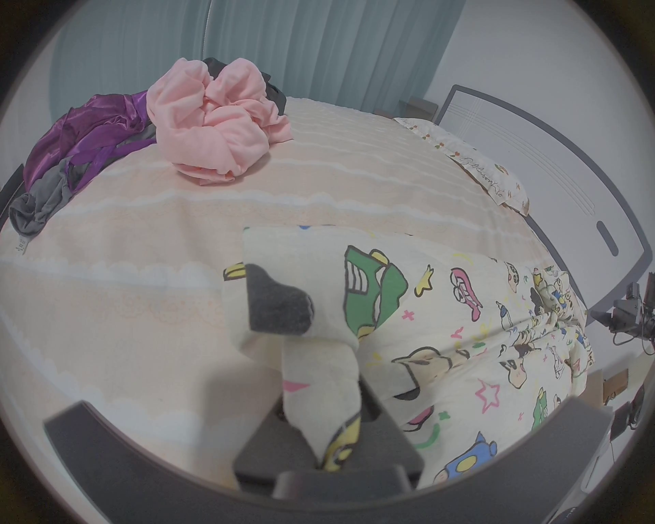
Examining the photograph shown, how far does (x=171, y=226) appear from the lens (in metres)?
0.098

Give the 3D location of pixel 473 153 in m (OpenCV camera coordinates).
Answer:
(0.553, -0.410, 0.473)

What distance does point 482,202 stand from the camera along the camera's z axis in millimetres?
323

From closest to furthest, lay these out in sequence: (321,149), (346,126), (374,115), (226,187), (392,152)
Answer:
1. (226,187)
2. (321,149)
3. (392,152)
4. (346,126)
5. (374,115)

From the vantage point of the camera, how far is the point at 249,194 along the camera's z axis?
13.4 cm

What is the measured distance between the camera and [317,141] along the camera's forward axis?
0.256m

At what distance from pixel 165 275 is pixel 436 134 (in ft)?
3.232

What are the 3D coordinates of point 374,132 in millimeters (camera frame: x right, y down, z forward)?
(142, -383, 440)

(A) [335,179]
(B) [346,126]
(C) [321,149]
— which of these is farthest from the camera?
(B) [346,126]

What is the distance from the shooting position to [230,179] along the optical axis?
0.134 m

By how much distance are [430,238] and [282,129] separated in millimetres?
242

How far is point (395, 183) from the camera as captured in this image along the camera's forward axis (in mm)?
217

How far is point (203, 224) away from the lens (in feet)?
0.345

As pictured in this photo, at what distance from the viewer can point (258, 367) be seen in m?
0.068

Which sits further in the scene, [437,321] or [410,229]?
[410,229]

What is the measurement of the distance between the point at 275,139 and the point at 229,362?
0.865 ft

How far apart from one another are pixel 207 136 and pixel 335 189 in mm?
123

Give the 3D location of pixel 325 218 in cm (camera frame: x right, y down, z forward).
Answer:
(-0.1, -3.4, 13.7)

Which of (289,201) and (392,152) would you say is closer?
(289,201)

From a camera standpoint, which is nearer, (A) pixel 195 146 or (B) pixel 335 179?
(A) pixel 195 146

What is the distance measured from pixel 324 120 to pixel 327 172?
336 mm

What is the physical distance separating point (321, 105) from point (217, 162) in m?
0.843

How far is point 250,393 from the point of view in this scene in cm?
6.1
